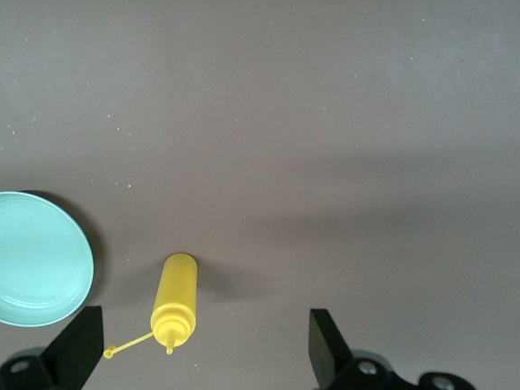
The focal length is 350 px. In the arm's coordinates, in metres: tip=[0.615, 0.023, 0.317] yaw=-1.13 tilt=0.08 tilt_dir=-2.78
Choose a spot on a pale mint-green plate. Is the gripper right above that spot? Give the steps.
Pale mint-green plate: pixel (19, 259)
Spot straight below the gripper: (224, 185)
Gap right in the picture ≈ -0.293 m
Gap up in the picture ≈ -0.105 m
Picture right, in the arm's axes = (cos(yaw), sin(yaw)) = (cos(-1.13), sin(-1.13)) = (0.427, -0.904)
Picture up, in the arm's axes = (-sin(yaw), cos(yaw)) = (0.904, 0.427)
Move = gap right * picture right + gap up * picture up = -0.293 * (0.427, -0.904) + (-0.105) * (0.904, 0.427) = (-0.220, 0.220) m
Goal = tip + move = (0.615, 0.023) + (-0.220, 0.220) = (0.395, 0.243) m
Distance to move = sqrt((-0.220)^2 + 0.220^2) = 0.311 m
Lined up (within 0.02 m)? 0.311 >= 0.02, so no
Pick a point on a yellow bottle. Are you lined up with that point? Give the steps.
Yellow bottle: pixel (173, 320)
Spot straight below the gripper: (224, 185)
Gap right in the picture ≈ -0.050 m
Gap up in the picture ≈ -0.110 m
Picture right, in the arm's axes = (cos(yaw), sin(yaw)) = (cos(-1.13), sin(-1.13)) = (0.427, -0.904)
Picture up, in the arm's axes = (-sin(yaw), cos(yaw)) = (0.904, 0.427)
Move = gap right * picture right + gap up * picture up = -0.050 * (0.427, -0.904) + (-0.110) * (0.904, 0.427) = (-0.121, -0.002) m
Goal = tip + move = (0.615, 0.023) + (-0.121, -0.002) = (0.494, 0.021) m
Distance to move = sqrt((-0.121)^2 + (-0.002)^2) = 0.121 m
Lined up (within 0.02 m)? 0.121 >= 0.02, so no
